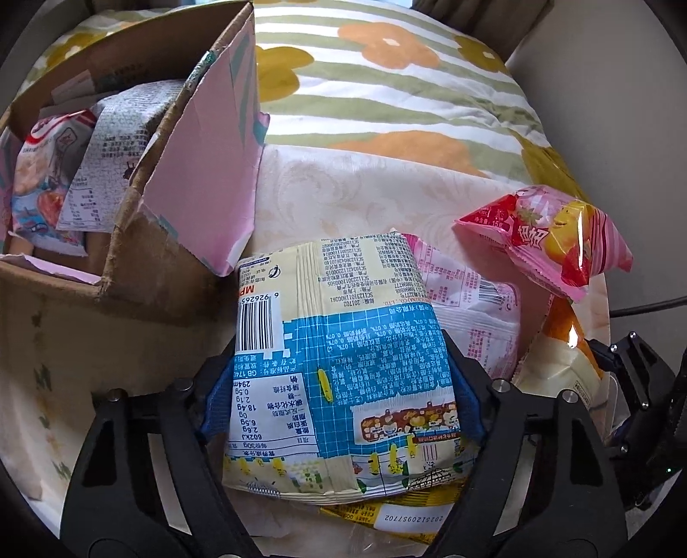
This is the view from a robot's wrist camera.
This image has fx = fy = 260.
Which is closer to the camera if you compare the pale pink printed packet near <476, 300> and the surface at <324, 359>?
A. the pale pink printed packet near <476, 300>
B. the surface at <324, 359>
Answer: B
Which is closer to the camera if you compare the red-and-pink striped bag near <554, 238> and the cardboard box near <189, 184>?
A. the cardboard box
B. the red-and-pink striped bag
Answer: A
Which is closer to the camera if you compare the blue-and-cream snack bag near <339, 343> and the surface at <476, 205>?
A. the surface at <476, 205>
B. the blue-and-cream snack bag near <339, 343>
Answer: B
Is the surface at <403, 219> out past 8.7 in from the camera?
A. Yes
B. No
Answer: B
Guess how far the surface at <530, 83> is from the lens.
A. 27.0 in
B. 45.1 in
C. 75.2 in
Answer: A
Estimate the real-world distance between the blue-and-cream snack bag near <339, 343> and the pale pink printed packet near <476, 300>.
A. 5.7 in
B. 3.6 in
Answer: B
